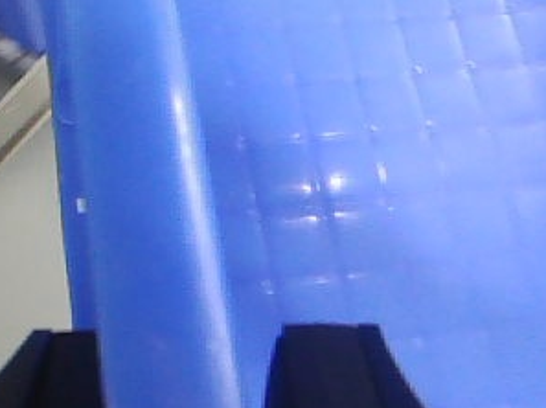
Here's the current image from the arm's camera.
With the point at (74, 166) as zero, what's the depth of the blue bin at (451, 87)? (Unit: mm) Digits only. Answer: 175
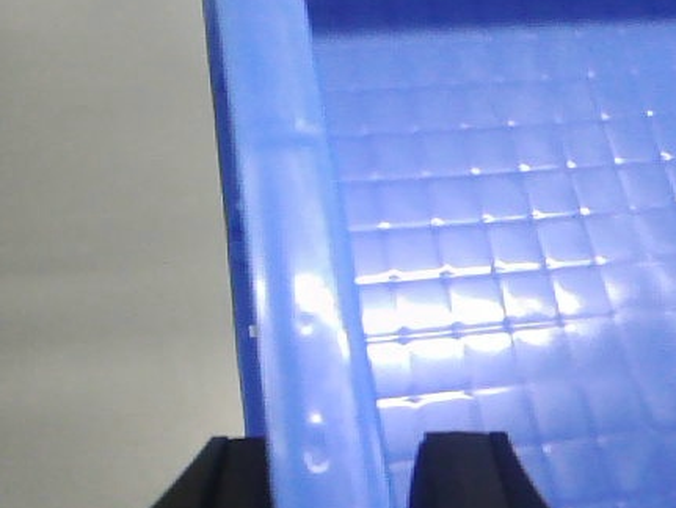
With the blue bin at (287, 229) as zero, what's the depth of the point at (408, 336)? (Unit: mm) Digits only. Answer: 173
